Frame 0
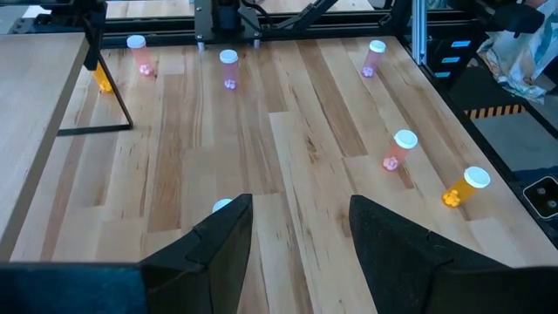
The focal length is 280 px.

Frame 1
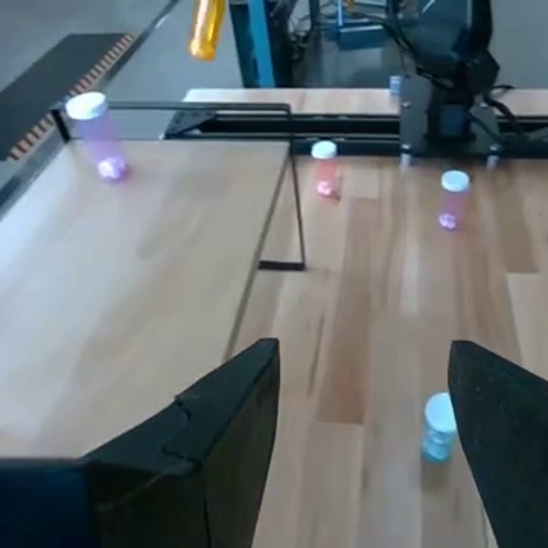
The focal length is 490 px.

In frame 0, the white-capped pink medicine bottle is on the right.
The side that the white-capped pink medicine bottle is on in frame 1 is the left.
